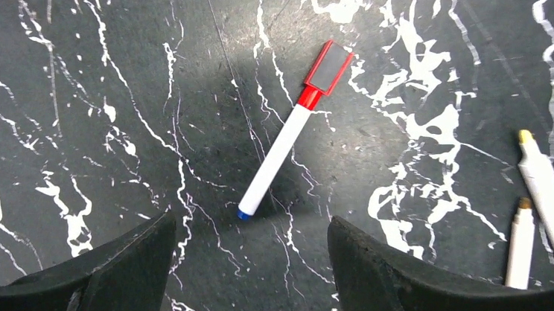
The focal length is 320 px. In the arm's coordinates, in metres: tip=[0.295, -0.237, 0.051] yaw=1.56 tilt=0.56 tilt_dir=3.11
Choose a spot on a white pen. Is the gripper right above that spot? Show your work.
White pen: pixel (552, 207)
Spot straight below the gripper: (250, 196)
Error right in the picture ≈ 0.175 m
Error up in the picture ≈ -0.008 m
Picture right, in the arm's axes = (cos(yaw), sin(yaw)) = (cos(1.56), sin(1.56)) = (0.011, 1.000)
Picture up, in the arm's axes = (-sin(yaw), cos(yaw)) = (-1.000, 0.011)
Move = error right × picture right + error up × picture up = 0.175 × (0.011, 1.000) + (-0.008) × (-1.000, 0.011) = (0.010, 0.175) m
New position = tip + move = (0.295, -0.237) + (0.010, 0.175) = (0.305, -0.062) m
Length of the move = √(0.010² + 0.175²) = 0.175 m
Lined up (within 0.02 m)? 0.175 ≥ 0.02, so no
